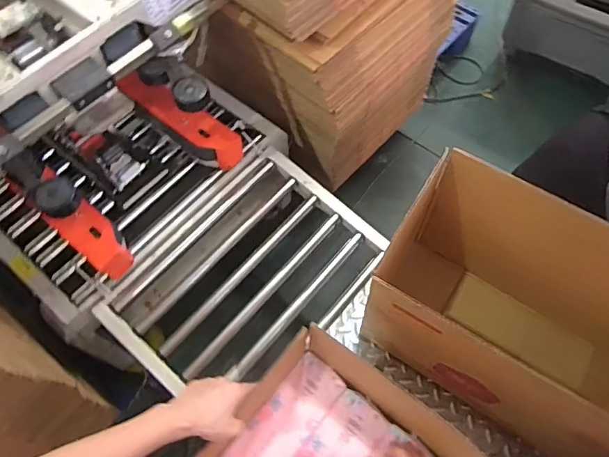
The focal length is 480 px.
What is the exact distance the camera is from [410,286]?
1.056m

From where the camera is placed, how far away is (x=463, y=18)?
1.872m

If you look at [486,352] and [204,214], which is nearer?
[486,352]

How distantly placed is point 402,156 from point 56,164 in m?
1.178

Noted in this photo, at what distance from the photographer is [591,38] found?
1665 mm

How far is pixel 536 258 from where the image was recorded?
958 mm

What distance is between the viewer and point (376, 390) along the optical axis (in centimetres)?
76.6

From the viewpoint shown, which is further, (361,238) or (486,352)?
(361,238)

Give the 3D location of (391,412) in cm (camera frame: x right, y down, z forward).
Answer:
(13.7, 29.1, 75.6)

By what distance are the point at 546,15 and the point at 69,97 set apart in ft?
5.311

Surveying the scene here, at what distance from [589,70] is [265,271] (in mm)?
1429

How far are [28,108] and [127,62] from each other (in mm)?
193

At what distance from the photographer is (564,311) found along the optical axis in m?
0.937

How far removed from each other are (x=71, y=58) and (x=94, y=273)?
47.0cm

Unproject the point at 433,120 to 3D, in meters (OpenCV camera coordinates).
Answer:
(0.501, -0.418, 1.862)

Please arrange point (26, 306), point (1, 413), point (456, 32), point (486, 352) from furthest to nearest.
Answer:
point (456, 32)
point (26, 306)
point (1, 413)
point (486, 352)

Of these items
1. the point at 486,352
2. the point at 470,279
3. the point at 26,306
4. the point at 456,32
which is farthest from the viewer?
the point at 456,32

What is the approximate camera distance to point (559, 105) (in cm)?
203.1

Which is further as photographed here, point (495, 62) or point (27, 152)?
point (495, 62)

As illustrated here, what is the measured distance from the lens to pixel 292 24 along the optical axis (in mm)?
954

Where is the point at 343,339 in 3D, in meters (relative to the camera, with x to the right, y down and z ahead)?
(0.086, 0.245, 1.057)

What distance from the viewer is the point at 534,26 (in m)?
1.752

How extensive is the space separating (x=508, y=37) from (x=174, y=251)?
5.110 feet
